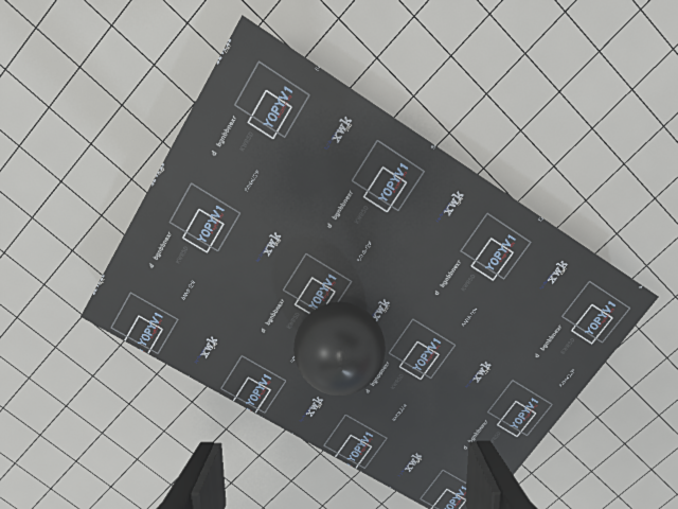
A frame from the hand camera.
Query: Per the end effector's camera, does it need to go up or down to point at the ball? Reply in plain English.
Result: Nudge it up.
Query: What is the two-direction offset between the gripper axis and the book? Reply in plain English.
Result: 1.4 centimeters right and 6.7 centimeters up in the gripper frame.
Query: Relative to my fingertips, how far to the side is the ball? Reply in plain English.
Result: Something like 0.2 centimeters left.
